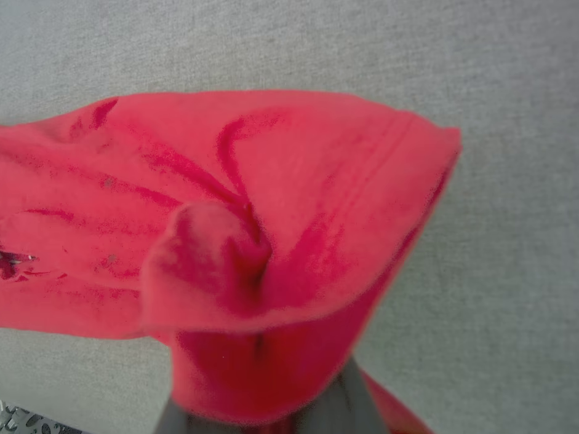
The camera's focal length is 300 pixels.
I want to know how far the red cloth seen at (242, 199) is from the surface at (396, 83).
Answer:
~8.4 cm.
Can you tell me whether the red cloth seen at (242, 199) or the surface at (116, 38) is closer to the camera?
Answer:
The red cloth seen at (242, 199).
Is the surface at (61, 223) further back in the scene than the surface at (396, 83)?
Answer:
Yes.
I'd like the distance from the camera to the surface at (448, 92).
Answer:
~12.8 cm.
